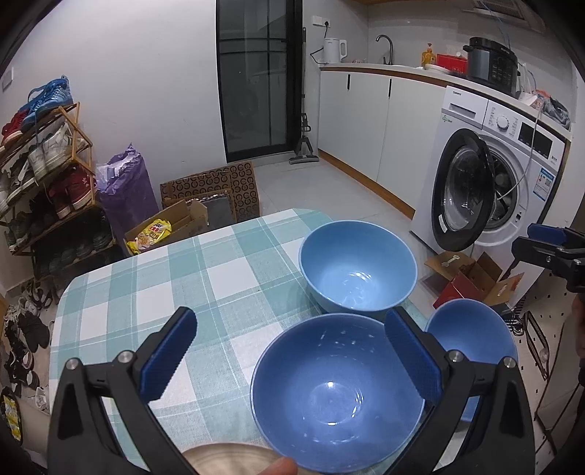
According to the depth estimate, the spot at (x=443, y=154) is 75.8 cm from the camera.
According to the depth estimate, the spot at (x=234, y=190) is 110.4 cm from the camera.
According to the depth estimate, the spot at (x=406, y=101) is 92.8 cm from the camera.
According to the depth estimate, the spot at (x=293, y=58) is 131.4 cm from the camera.
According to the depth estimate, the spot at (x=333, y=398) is 21.8 cm from the camera.
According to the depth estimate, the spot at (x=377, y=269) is 35.5 cm from the camera.
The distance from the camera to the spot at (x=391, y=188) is 129.3 cm.
